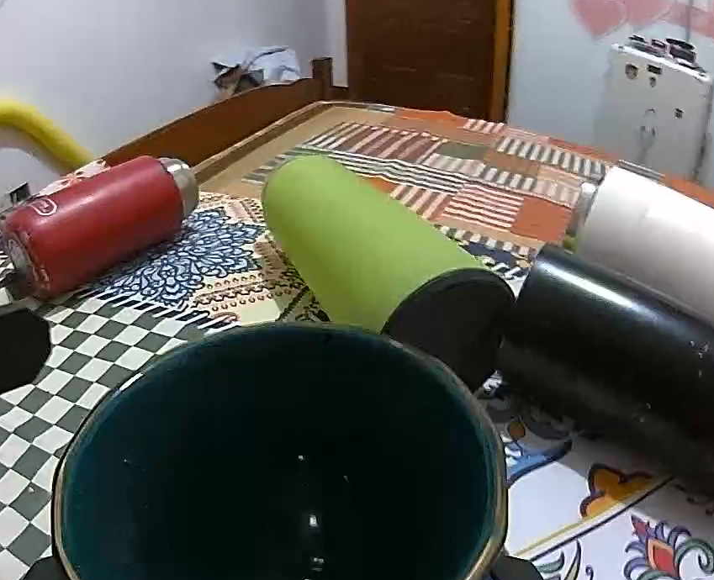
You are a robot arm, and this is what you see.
**What is the true 3D distance from point column 160, row 437 to point column 585, row 210, in m? Number only.**
0.218

**closest to cam between point column 13, row 18 and point column 585, row 210?**
point column 585, row 210

**Taking depth into account, what's the distance between point column 583, row 286 and point column 558, row 376, in m? Number only.**
0.035

